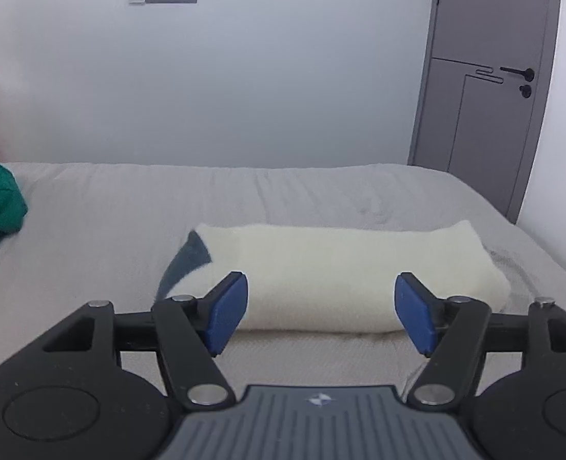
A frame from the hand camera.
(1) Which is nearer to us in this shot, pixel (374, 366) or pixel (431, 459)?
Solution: pixel (431, 459)
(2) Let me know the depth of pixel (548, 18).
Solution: 87 centimetres
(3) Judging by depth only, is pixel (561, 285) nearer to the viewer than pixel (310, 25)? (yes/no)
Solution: yes
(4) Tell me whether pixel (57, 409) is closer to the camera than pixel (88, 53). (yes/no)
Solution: yes
